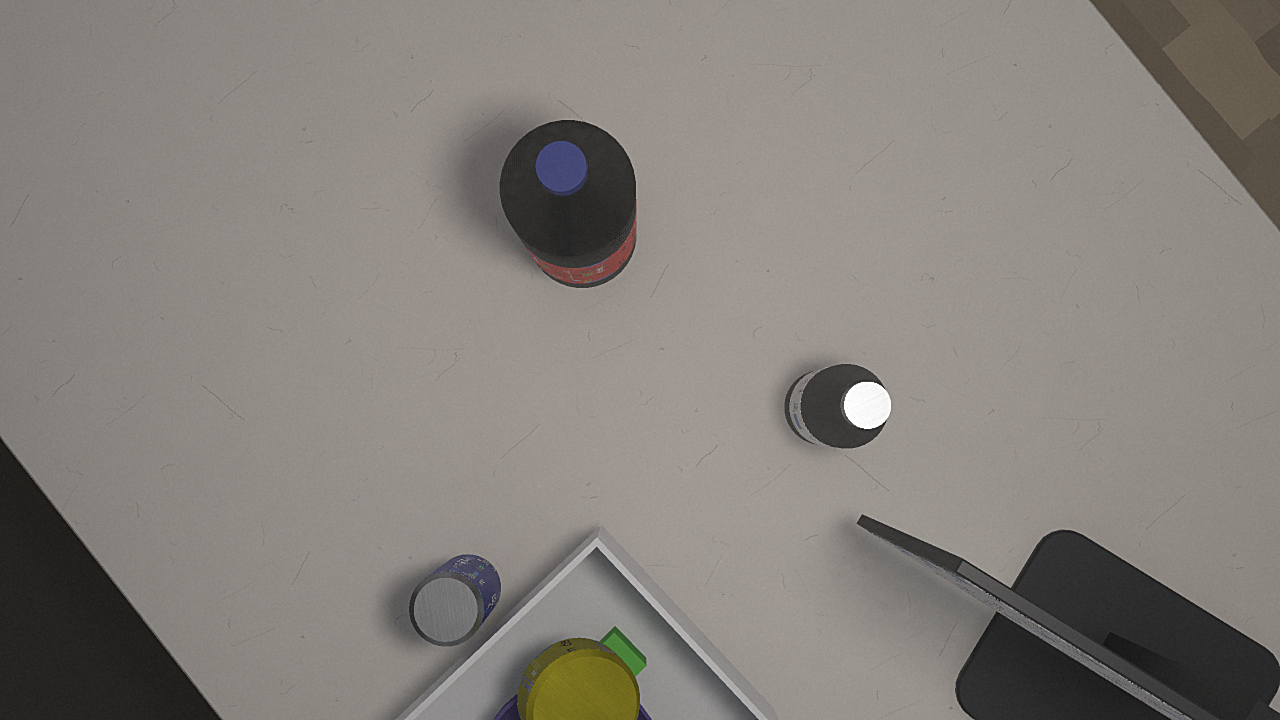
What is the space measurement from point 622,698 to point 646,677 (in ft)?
0.364

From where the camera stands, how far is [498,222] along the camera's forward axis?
1.150 meters

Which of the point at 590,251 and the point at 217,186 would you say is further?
the point at 217,186

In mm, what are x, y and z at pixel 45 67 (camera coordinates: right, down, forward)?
(-482, -237, 1154)

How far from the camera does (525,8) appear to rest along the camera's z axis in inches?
45.53

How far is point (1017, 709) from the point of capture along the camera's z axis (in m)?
1.124

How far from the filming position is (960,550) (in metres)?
1.139

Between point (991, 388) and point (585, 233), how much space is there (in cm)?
41.5

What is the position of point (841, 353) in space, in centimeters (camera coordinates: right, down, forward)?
(16.2, -0.5, 114.6)

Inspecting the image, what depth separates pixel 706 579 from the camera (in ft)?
3.735

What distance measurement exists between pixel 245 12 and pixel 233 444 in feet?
1.149

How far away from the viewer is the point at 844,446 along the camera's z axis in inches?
39.38

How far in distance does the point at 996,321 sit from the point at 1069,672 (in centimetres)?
28.4

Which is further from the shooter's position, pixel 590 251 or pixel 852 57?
pixel 852 57

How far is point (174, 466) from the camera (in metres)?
1.142

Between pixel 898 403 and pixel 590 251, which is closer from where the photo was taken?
pixel 590 251

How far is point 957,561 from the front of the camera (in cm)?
71.5
